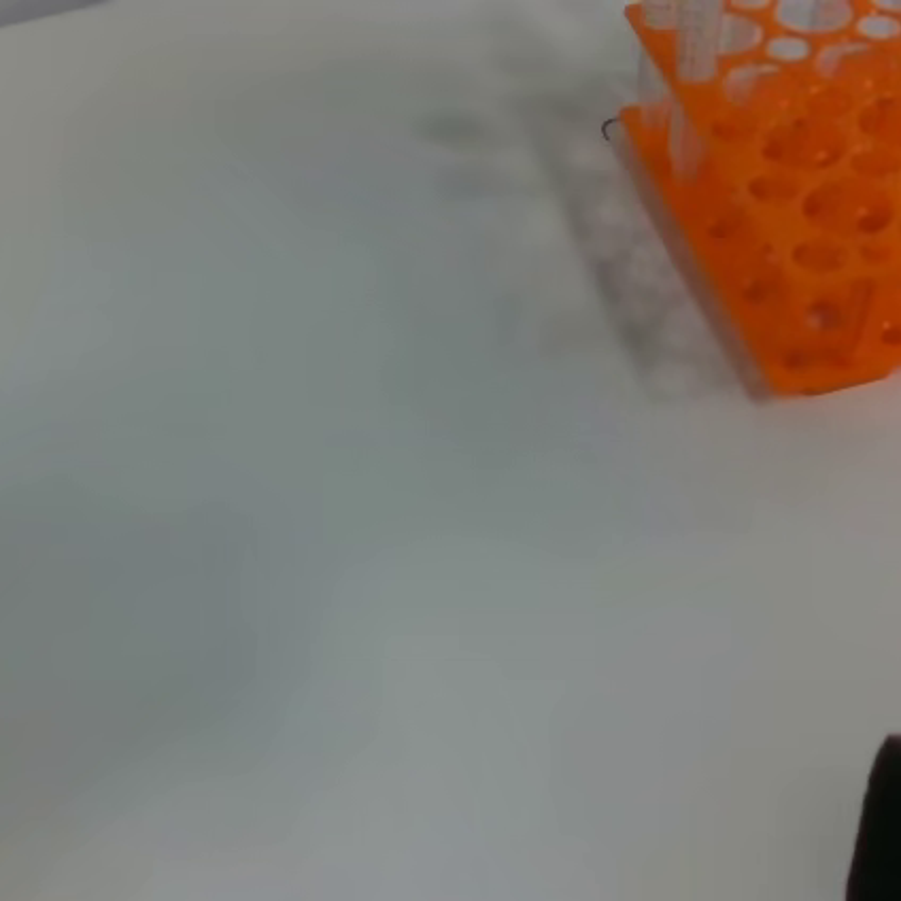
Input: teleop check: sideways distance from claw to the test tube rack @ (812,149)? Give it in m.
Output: 0.158 metres to the right
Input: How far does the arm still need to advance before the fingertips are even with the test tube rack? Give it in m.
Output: 0.345 metres
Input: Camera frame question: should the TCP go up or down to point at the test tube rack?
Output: up
